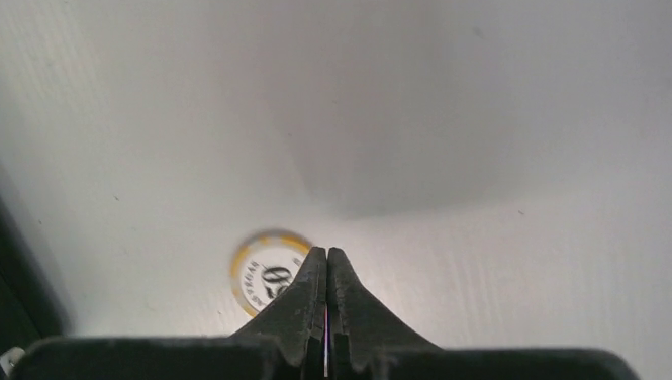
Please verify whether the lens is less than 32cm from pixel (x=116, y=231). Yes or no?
yes
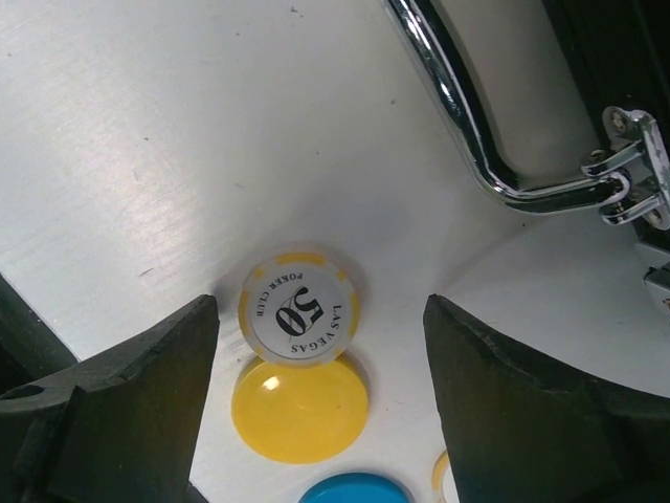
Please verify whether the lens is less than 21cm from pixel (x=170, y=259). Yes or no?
yes
